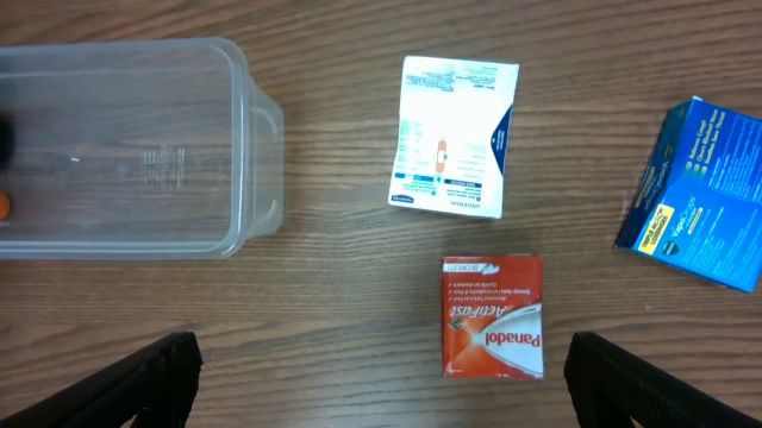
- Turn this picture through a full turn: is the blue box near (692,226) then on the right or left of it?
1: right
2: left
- 1
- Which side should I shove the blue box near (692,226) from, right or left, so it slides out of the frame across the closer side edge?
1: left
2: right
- 1
